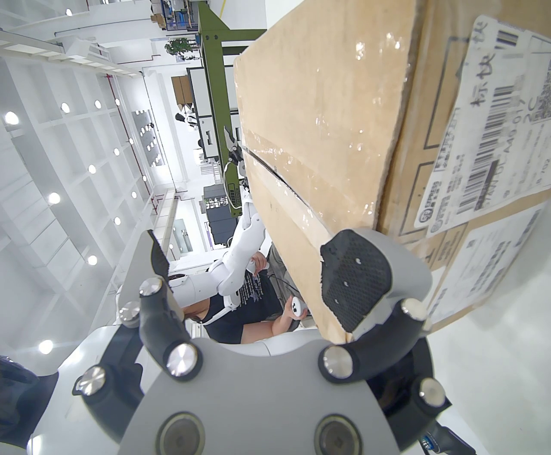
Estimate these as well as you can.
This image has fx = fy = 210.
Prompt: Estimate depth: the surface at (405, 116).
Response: 0.2 ft.

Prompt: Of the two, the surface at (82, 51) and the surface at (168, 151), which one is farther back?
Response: The surface at (168, 151).

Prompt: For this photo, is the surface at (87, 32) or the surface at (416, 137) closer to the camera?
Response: The surface at (416, 137).

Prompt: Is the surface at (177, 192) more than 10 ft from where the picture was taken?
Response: Yes.

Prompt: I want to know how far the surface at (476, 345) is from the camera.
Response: 0.6 ft.

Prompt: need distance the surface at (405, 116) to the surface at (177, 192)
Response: 23.5 ft.

